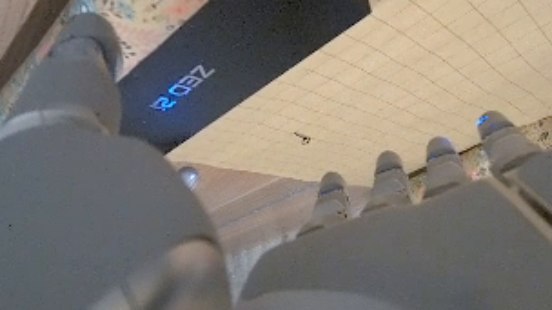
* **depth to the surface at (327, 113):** 425 mm
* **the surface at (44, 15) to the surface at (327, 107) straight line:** 258 mm
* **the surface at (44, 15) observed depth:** 244 mm
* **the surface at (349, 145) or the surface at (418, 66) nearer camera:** The surface at (418, 66)
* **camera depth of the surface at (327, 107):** 412 mm
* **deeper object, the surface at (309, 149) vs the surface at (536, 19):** The surface at (309, 149)
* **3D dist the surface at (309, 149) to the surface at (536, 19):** 280 mm
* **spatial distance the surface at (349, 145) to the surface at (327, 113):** 108 mm
